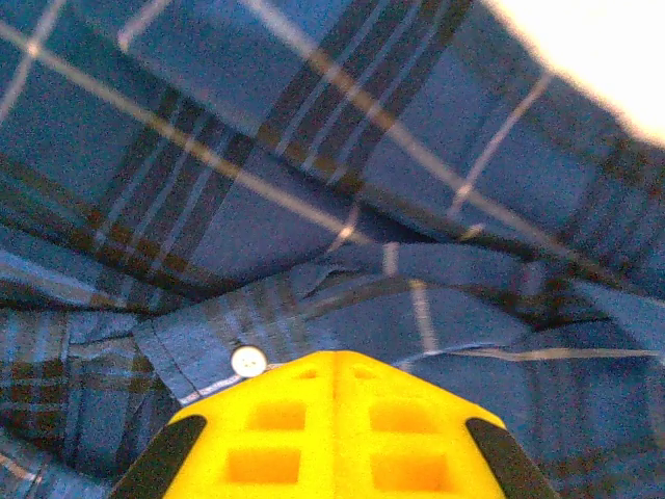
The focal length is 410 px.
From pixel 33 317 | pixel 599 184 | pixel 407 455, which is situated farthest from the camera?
pixel 599 184

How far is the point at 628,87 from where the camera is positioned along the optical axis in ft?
0.60

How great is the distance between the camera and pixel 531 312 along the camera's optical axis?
16.5cm

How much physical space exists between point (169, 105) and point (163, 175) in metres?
0.03

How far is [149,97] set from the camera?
14.2 cm

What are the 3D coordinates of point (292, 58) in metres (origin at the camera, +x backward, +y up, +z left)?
(-0.138, 0.065, 0.013)

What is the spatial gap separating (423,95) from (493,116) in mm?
33

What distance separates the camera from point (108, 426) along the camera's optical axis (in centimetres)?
15.2

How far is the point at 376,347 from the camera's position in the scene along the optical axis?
0.458 feet

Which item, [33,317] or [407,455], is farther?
[33,317]

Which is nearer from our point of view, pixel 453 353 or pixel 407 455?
pixel 407 455

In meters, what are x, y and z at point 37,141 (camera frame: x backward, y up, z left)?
(-0.138, 0.036, 0.101)

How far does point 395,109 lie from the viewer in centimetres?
15.1

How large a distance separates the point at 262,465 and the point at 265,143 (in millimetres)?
106

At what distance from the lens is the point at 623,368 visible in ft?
0.57

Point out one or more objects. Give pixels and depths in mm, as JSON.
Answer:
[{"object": "small white button", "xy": [247, 360], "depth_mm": 148}]

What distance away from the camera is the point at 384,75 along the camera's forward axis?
0.484ft

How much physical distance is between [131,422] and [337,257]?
3.96 inches
